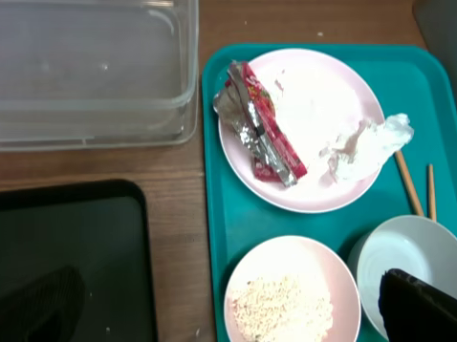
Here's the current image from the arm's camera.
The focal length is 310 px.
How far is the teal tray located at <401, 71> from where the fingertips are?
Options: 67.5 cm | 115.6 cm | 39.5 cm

39.5 cm

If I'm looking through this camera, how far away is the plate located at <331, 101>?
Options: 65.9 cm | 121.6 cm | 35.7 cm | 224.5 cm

35.7 cm

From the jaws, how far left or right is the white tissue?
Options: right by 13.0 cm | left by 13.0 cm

right by 13.0 cm

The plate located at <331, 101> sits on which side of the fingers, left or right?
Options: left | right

right

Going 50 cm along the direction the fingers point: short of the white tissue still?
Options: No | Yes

No

